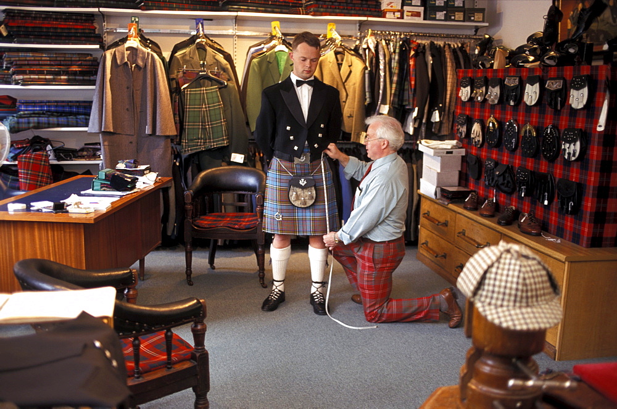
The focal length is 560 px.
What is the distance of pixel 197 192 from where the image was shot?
4.22 meters

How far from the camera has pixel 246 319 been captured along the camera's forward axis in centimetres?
350

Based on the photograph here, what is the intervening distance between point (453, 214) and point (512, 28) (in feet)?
7.39

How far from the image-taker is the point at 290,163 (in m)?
3.57

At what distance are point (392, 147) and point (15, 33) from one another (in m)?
3.43

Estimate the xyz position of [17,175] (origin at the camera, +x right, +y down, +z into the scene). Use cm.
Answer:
(-247, -25, 475)

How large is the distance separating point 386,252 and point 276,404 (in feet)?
3.94

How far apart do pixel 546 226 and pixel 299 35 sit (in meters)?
1.87

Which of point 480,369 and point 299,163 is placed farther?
point 299,163

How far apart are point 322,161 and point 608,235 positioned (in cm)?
169

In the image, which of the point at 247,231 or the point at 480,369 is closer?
the point at 480,369

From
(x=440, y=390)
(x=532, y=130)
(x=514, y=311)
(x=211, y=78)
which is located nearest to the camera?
(x=514, y=311)

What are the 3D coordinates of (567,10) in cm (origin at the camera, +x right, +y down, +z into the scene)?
(155, -117, 335)

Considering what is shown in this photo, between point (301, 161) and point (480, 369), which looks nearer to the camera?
point (480, 369)

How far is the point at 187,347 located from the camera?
213cm

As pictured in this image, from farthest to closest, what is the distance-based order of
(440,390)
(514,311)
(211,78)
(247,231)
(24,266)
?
(211,78) → (247,231) → (24,266) → (440,390) → (514,311)

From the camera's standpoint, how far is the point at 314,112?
3516 mm

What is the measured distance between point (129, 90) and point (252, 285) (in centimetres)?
200

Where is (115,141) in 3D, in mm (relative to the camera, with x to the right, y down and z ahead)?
(-1636, -532, 4723)

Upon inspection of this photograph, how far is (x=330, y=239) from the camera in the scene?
11.0 ft

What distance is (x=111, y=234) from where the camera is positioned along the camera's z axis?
335cm

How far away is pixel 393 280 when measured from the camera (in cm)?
434

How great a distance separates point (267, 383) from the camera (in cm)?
272
